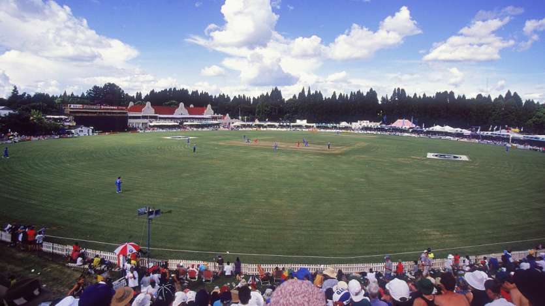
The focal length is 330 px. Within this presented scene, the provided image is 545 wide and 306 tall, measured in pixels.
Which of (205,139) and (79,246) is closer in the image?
(79,246)

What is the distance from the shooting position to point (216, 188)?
86.5 feet

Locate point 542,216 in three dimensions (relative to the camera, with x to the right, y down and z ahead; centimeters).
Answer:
(1707, 405, 2061)

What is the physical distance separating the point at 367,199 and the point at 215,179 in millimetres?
13390

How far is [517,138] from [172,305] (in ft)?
273

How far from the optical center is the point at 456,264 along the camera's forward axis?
537 inches

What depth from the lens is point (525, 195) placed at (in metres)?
25.8

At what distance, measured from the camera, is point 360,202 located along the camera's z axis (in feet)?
75.5

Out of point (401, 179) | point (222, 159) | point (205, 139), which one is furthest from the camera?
point (205, 139)

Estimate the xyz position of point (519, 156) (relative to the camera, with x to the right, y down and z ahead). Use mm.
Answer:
(37390, 592, 49188)

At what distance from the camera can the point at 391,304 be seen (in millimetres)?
6852

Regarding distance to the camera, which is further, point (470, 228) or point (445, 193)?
point (445, 193)

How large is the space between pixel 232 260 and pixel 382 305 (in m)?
9.32

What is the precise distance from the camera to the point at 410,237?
17.1m

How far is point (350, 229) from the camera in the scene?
17.9m

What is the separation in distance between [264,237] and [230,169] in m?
18.0

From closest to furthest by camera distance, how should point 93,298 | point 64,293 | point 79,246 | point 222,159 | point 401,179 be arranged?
point 93,298 < point 64,293 < point 79,246 < point 401,179 < point 222,159

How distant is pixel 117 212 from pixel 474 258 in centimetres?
1934

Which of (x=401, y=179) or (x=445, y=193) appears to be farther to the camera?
(x=401, y=179)

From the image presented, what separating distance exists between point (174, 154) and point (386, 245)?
34.6 m

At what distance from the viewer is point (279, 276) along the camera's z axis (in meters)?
12.7

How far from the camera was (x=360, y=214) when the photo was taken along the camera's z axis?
67.3 ft

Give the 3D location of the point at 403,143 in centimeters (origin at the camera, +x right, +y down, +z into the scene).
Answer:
(2651, -185, 6575)
